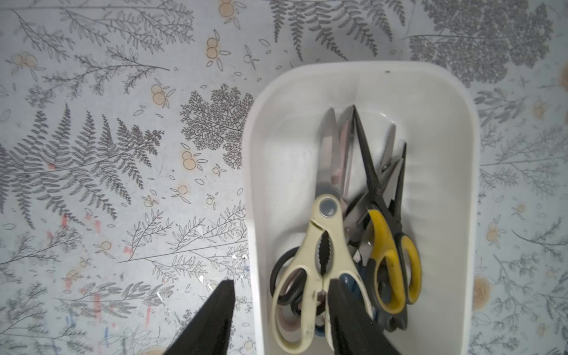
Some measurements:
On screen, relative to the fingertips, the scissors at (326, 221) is higher.
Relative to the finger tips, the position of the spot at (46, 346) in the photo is lower.
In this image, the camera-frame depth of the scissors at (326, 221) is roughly 170 mm.
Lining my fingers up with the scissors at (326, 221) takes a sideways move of 37 mm right.
